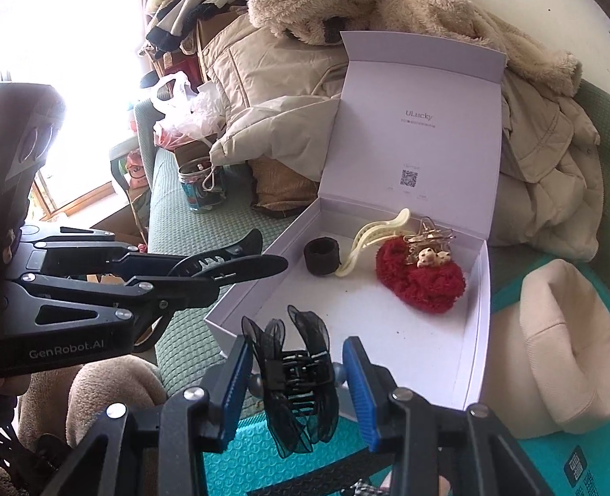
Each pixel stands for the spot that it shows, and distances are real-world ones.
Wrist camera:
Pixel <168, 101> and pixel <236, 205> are 25.0 centimeters apart.
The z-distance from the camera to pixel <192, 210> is 45.2 centimeters.
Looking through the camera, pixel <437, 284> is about 23.5 centimeters away.
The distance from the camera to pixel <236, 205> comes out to 45.5 centimeters.
